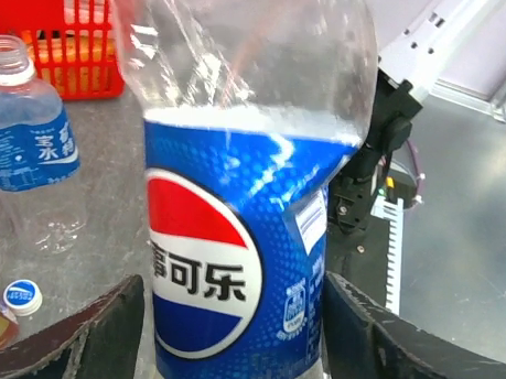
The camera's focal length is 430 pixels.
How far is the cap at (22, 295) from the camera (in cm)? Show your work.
Real size ≈ 3.3 cm
Edge pixels: (13, 282), (33, 312)
Size in the image = √((33 - 13)² + (312 - 282)²) = 36 px
Depth = focal length · real size / size in the image = 430 · 3.3 / 36 = 39.4 cm
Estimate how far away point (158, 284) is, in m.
0.121
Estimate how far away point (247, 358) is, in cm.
11.7
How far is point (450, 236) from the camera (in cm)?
55.3
